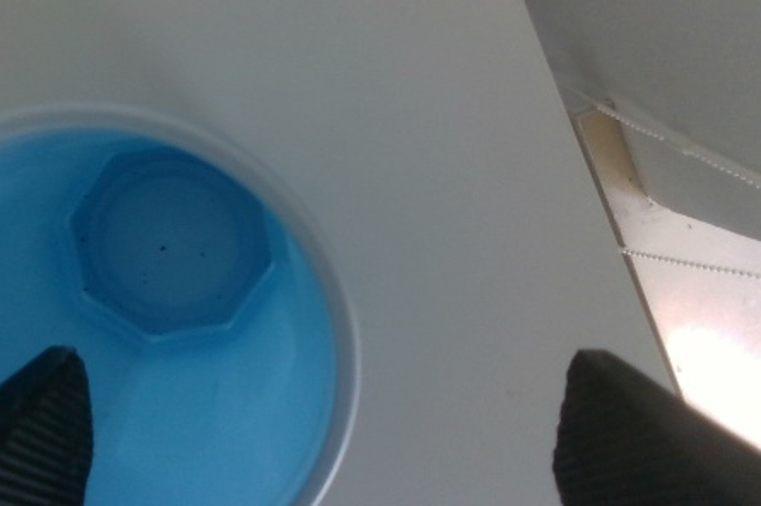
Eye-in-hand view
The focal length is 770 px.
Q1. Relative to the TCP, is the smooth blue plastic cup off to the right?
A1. nope

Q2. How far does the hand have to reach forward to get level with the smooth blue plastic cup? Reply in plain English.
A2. Estimated 73 mm.

